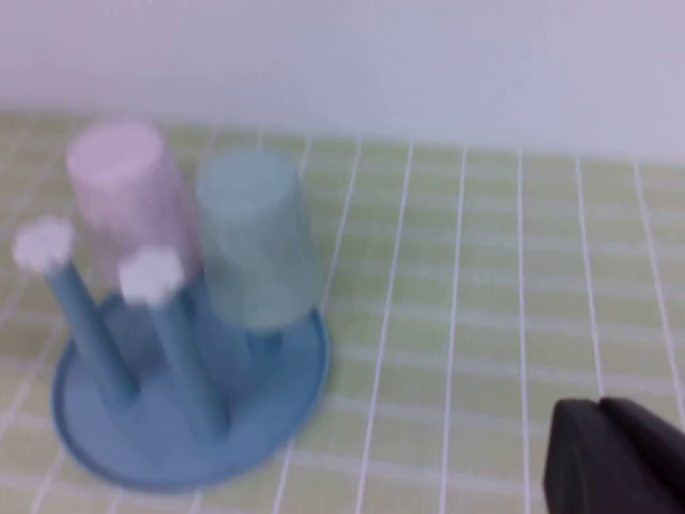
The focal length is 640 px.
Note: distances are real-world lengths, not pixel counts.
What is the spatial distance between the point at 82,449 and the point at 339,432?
164 mm

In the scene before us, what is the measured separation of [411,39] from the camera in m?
0.545

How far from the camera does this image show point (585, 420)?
4.07 inches

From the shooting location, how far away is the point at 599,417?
105 millimetres

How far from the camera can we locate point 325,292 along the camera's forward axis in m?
0.502

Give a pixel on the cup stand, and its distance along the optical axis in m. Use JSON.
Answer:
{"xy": [96, 440], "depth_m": 0.420}

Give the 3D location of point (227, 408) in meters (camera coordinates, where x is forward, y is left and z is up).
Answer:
(0.432, 0.071, -0.096)

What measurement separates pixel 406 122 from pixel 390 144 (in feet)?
0.086

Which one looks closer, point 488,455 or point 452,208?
point 488,455

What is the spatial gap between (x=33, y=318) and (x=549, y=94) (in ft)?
1.510

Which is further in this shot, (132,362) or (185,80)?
(185,80)

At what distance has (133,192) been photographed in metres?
0.375

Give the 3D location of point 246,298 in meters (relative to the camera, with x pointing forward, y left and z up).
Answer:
(0.386, 0.053, -0.020)

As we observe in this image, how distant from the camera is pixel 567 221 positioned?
544mm

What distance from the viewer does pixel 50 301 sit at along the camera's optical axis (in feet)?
1.675

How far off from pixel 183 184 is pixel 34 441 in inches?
7.73

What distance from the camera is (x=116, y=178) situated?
371 mm
